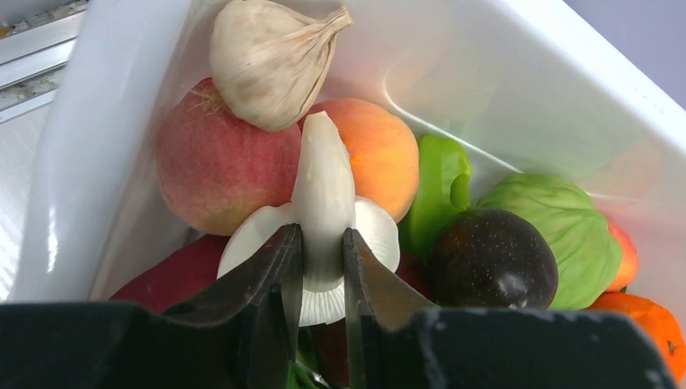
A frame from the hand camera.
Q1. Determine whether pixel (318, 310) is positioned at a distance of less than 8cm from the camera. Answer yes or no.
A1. No

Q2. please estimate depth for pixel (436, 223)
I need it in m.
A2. 0.232m

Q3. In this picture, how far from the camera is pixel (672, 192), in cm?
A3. 23.9cm

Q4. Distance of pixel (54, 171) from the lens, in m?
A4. 0.070m

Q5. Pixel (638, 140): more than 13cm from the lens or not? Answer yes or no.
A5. Yes

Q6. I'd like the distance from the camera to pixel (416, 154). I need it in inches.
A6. 8.2in

